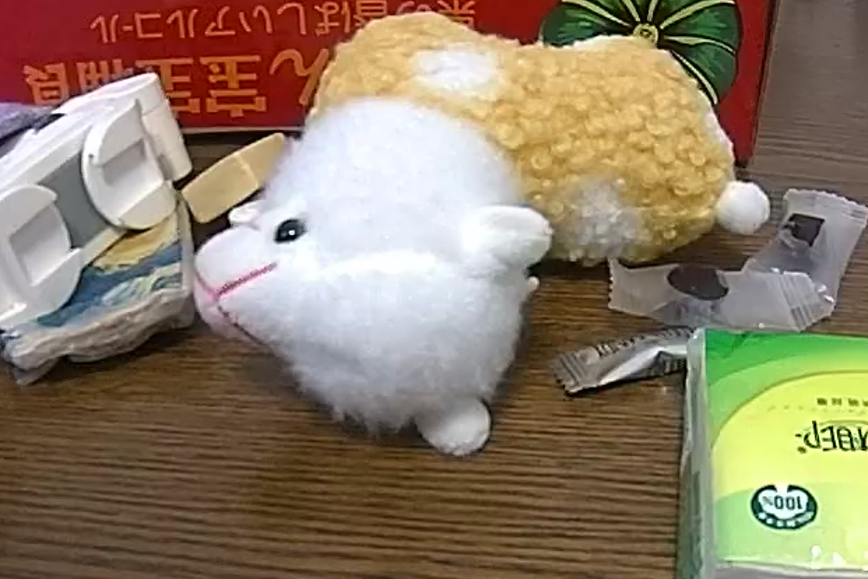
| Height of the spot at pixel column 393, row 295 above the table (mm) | 37 |
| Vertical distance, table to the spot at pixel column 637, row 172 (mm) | 34 |
